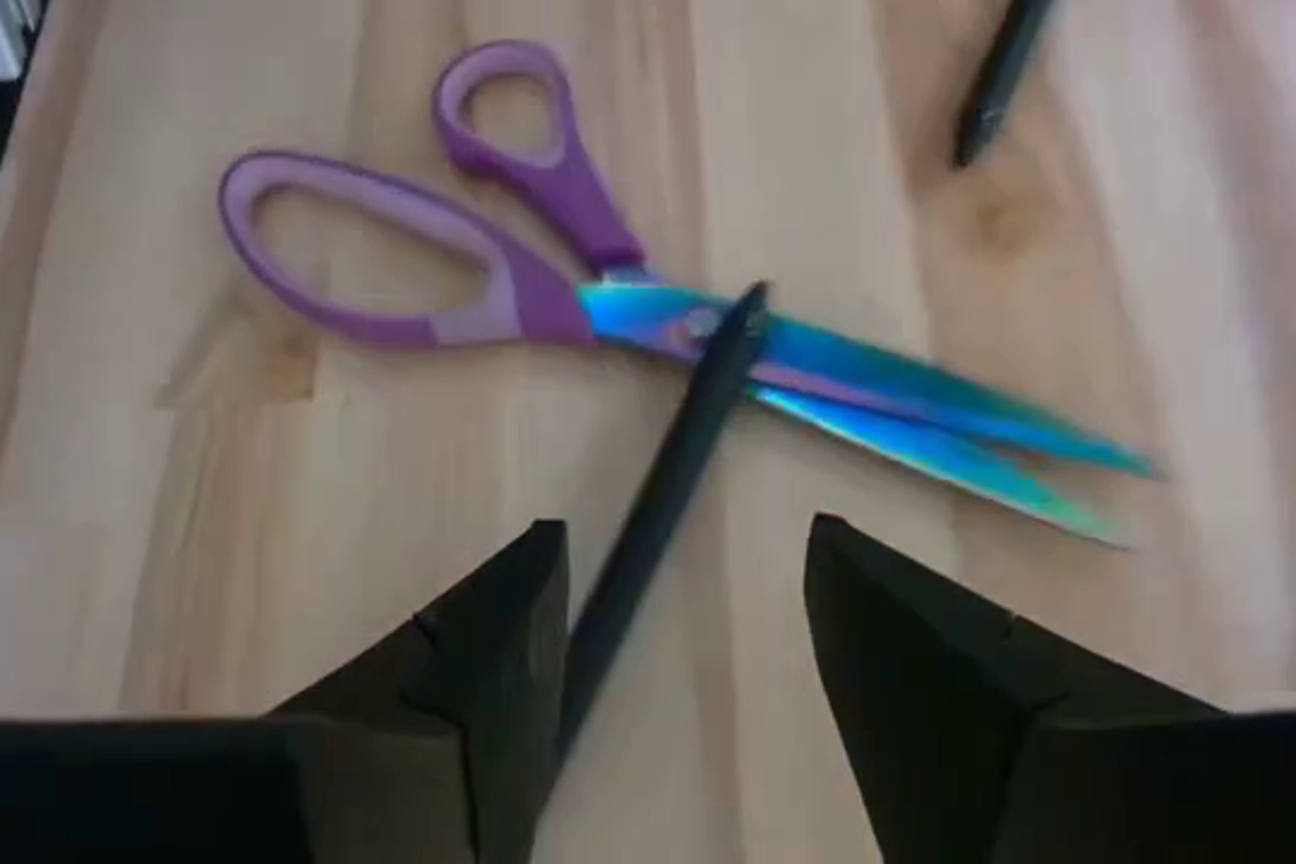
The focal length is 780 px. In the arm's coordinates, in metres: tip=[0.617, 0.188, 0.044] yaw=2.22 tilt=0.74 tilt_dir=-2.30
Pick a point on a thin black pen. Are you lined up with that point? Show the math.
Thin black pen: at (668, 519)
Where the gripper would land if it went straight down: (723, 609)
Error right in the image ≈ -0.010 m
Error up in the image ≈ 0.016 m
Image right, in the arm's axes = (cos(yaw), sin(yaw)) = (cos(2.22), sin(2.22)) = (-0.605, 0.797)
Image up, in the arm's axes = (-sin(yaw), cos(yaw)) = (-0.797, -0.605)
Move = error right × image right + error up × image up = -0.010 × (-0.605, 0.797) + 0.016 × (-0.797, -0.605) = (-0.007, -0.018) m
New position = tip + move = (0.617, 0.188) + (-0.007, -0.018) = (0.610, 0.170) m
Distance to move = √((-0.007)² + (-0.018)²) = 0.019 m
Lined up (within 0.02 m)? 0.019 < 0.02, so yes
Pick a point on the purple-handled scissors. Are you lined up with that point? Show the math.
Purple-handled scissors: at (582, 303)
Where the gripper would land if it went straight down: (723, 609)
Error right in the image ≈ -0.027 m
Error up in the image ≈ 0.063 m
Image right, in the arm's axes = (cos(yaw), sin(yaw)) = (cos(2.22), sin(2.22)) = (-0.605, 0.797)
Image up, in the arm's axes = (-sin(yaw), cos(yaw)) = (-0.797, -0.605)
Move = error right × image right + error up × image up = -0.027 × (-0.605, 0.797) + 0.063 × (-0.797, -0.605) = (-0.034, -0.060) m
New position = tip + move = (0.617, 0.188) + (-0.034, -0.060) = (0.583, 0.128) m
Distance to move = √((-0.034)² + (-0.060)²) = 0.069 m
Lined up (within 0.02 m)? 0.069 ≥ 0.02, so no
